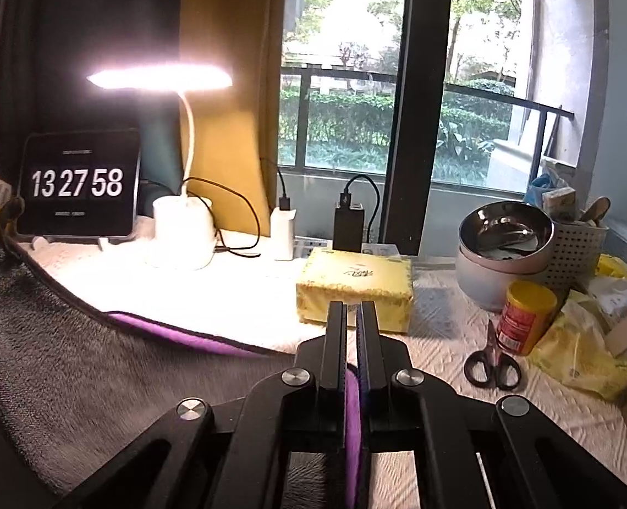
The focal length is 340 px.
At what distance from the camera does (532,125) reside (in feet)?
5.950

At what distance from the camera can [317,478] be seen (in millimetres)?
194

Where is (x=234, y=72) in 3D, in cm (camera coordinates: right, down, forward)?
(-10.7, -23.0, 38.2)

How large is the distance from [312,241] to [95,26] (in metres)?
0.537

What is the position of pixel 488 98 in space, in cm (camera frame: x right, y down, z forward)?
(111.7, -99.6, 180.0)

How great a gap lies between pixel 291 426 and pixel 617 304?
13.83 inches

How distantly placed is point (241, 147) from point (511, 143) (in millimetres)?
2204

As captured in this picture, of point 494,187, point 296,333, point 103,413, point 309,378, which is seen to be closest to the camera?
point 309,378

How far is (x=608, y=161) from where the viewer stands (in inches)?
58.90

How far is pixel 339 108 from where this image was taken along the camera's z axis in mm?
1617

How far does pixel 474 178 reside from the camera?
2.149m

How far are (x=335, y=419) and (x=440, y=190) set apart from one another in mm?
2160

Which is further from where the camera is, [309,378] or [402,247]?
[402,247]

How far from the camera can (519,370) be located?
27.2cm

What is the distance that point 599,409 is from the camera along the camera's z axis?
20.7 cm

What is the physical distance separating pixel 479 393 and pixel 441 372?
0.140 feet

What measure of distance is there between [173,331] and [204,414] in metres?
0.284

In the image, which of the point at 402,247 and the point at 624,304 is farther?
the point at 402,247

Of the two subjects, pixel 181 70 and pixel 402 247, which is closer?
pixel 181 70

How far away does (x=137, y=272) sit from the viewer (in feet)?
1.386

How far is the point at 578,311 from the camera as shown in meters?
0.260

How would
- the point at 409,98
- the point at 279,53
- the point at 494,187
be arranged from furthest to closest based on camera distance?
the point at 494,187 → the point at 409,98 → the point at 279,53

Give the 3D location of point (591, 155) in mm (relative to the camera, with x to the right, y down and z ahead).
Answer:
(1759, -590, 1549)
